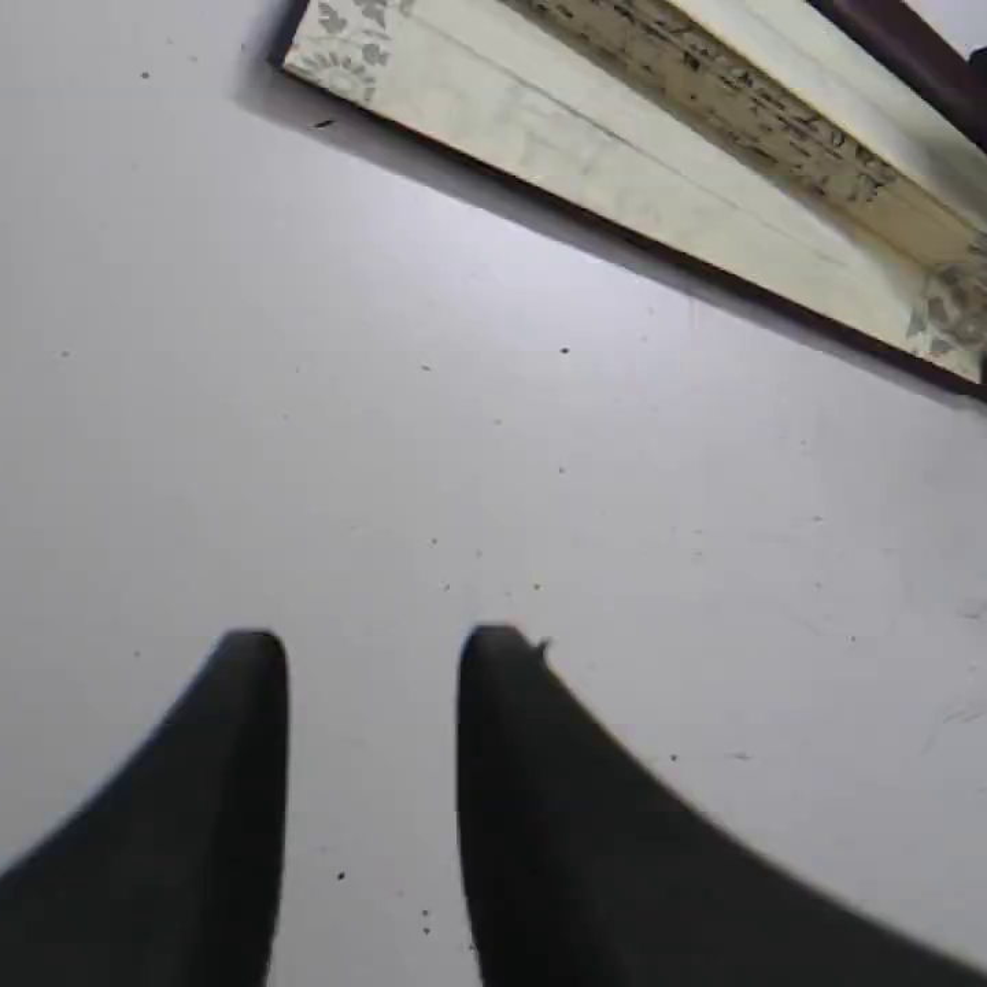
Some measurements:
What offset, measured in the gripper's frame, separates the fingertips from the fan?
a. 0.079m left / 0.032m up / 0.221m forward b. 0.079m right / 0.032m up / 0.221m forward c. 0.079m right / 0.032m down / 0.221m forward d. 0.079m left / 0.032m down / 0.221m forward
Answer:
b
